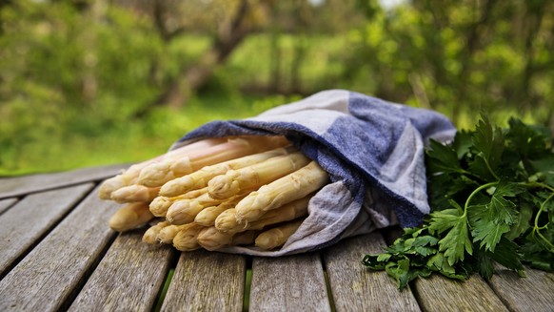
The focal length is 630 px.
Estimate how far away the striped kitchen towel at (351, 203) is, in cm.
62.0
